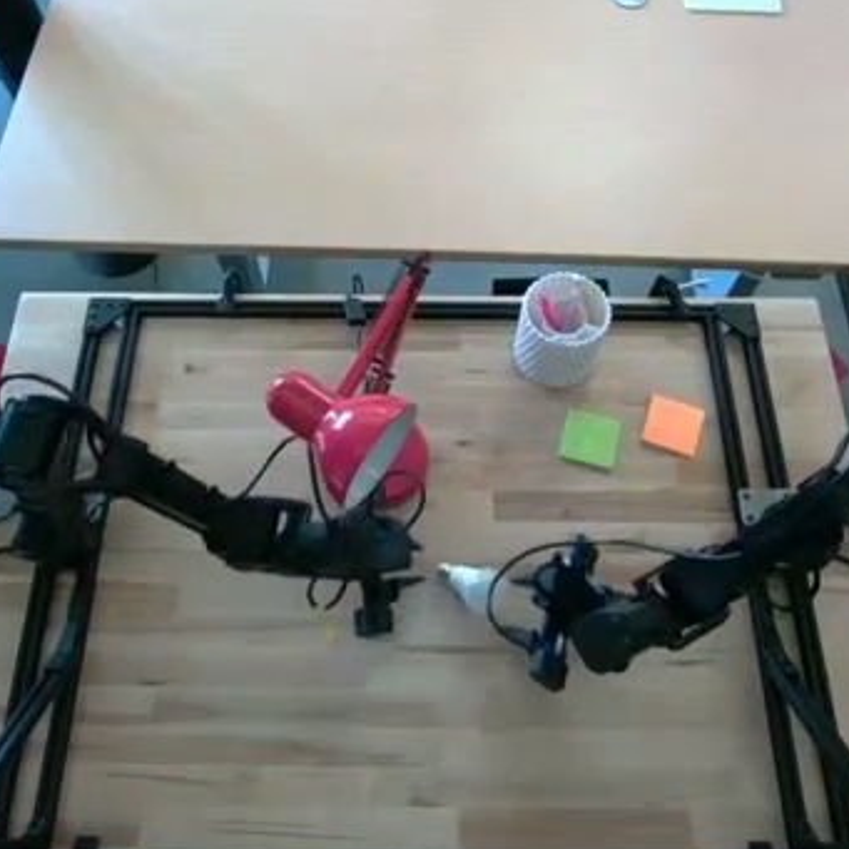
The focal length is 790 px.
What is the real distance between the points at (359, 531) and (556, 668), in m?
0.27
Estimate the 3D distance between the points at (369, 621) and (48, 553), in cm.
37.8
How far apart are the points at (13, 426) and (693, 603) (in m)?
0.67
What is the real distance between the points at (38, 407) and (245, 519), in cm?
23.3
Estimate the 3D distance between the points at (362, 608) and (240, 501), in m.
0.21
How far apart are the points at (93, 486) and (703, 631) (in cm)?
60.5
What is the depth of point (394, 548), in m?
0.89
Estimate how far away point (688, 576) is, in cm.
80.6
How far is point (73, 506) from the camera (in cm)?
91.2
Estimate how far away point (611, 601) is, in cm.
87.4
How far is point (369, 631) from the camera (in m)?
0.92
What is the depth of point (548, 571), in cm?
87.6
